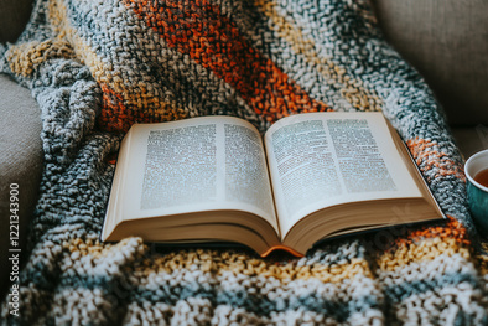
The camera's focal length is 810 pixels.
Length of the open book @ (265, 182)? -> 29.0 cm
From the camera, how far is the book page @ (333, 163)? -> 77.6 cm
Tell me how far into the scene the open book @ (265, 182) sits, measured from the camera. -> 77.4 cm
